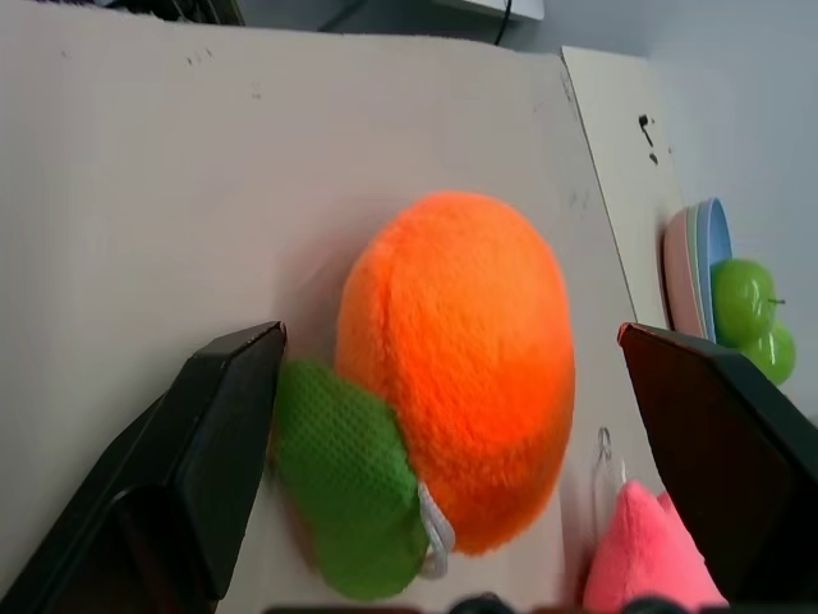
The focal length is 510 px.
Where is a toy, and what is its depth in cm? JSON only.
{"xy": [424, 447], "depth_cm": 8.6}
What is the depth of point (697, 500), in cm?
7.6
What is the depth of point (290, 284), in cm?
11.3
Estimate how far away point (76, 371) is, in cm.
7.9
